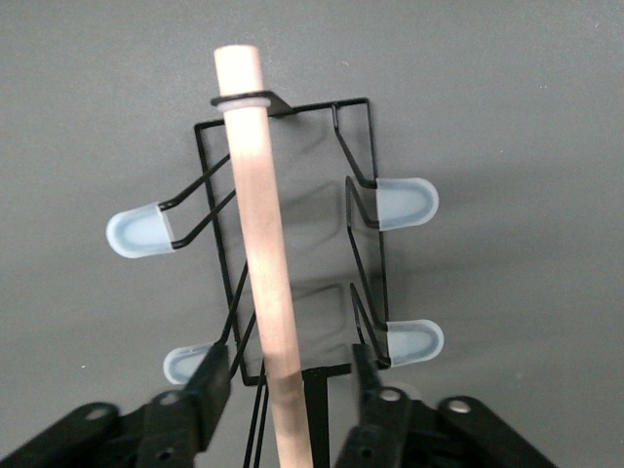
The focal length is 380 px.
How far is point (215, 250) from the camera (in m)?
0.311
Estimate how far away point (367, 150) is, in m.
0.292
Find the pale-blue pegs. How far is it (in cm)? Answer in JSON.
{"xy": [405, 204], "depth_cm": 14.9}
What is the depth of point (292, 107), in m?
0.280
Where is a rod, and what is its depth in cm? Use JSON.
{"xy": [256, 195], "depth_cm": 12.2}
